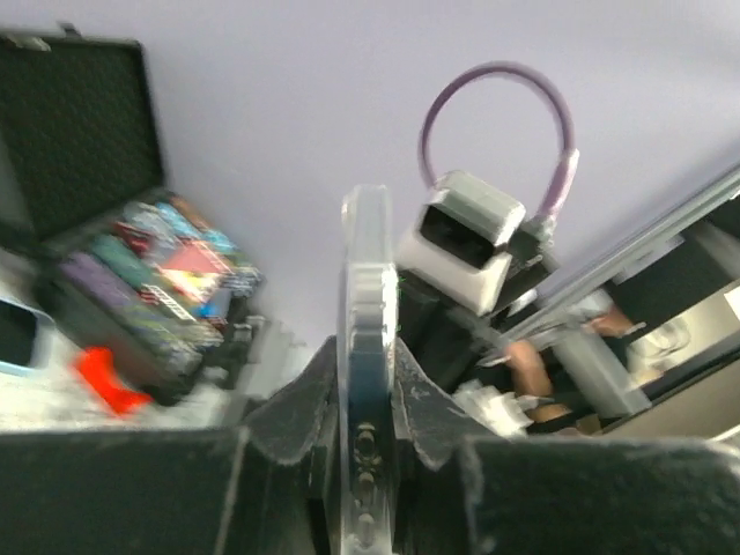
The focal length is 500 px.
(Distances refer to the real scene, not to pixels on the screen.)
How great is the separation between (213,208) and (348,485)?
0.78 meters

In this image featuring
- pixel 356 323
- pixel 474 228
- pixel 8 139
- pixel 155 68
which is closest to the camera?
pixel 356 323

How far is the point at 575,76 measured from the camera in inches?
28.41

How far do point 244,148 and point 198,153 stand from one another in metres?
0.07

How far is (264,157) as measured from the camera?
78.8 cm

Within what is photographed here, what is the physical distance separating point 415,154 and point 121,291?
46.4 cm

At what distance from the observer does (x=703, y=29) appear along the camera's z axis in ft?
2.26

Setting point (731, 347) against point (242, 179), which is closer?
point (242, 179)

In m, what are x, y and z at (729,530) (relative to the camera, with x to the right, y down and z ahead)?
(0.022, 0.015, 0.030)

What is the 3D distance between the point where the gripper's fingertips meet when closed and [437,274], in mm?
119

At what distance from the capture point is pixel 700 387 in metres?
4.07

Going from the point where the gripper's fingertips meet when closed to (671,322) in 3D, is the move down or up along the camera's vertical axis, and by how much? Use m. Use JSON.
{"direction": "down", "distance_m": 0.066}

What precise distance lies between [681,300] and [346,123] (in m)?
0.70

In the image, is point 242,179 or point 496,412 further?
point 496,412

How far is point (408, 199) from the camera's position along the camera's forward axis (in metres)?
0.81

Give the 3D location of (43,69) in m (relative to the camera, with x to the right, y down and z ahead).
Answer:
(-0.343, -0.218, 0.522)

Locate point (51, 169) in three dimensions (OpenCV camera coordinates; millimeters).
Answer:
(-345, -117, 538)

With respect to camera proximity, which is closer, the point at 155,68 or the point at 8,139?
the point at 8,139

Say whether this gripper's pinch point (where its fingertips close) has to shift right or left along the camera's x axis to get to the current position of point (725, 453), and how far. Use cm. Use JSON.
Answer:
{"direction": "right", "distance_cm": 2.5}

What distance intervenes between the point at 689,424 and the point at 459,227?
465.9 cm

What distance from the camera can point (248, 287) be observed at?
0.77m

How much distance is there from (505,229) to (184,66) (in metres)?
0.67

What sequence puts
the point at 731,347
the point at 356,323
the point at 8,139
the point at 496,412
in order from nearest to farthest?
1. the point at 356,323
2. the point at 8,139
3. the point at 496,412
4. the point at 731,347

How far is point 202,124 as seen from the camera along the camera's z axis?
0.77m

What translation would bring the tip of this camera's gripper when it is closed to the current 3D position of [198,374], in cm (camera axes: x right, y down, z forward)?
(-20.0, 9.2, 43.0)

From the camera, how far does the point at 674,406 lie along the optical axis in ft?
13.33

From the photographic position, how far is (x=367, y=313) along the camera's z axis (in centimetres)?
9.8
